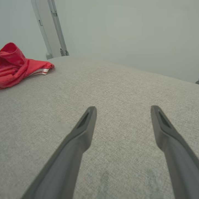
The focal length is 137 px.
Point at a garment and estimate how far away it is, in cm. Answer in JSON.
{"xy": [6, 67], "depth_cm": 32.8}
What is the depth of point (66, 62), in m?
0.436
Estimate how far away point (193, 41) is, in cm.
48.3
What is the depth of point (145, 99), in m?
0.239
